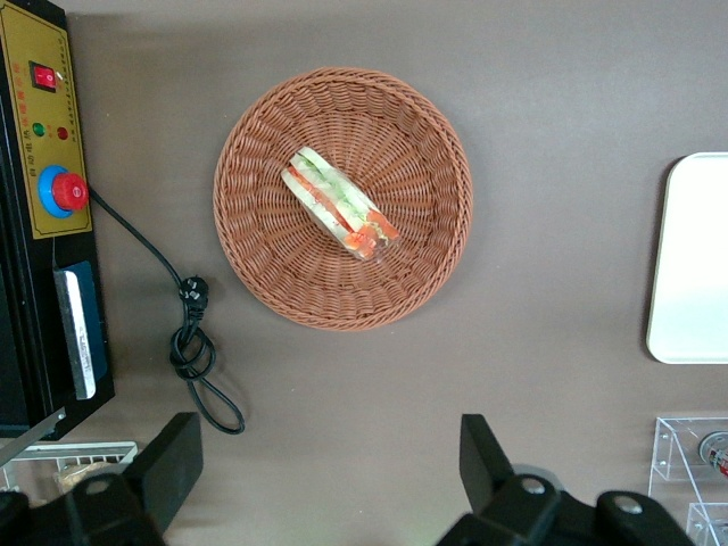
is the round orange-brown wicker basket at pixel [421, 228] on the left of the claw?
no
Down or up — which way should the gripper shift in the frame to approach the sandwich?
up
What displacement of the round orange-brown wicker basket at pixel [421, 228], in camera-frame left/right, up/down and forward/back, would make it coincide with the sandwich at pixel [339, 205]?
left by 3.7 inches, then up by 0.5 inches, then back by 3.8 inches
